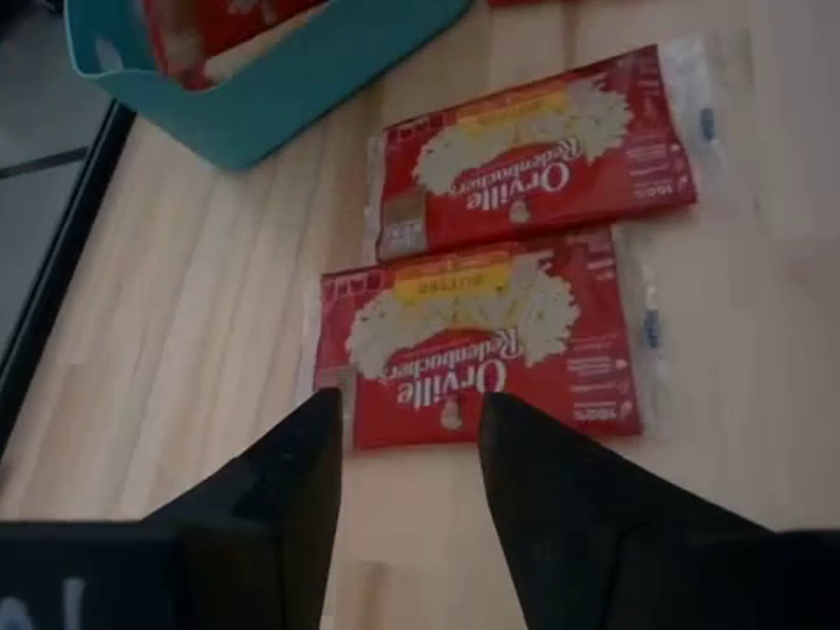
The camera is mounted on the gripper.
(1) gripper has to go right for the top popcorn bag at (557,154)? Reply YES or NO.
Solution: YES
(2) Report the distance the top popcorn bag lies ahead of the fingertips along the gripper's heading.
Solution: about 20.4 cm
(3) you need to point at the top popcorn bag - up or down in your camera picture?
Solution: up
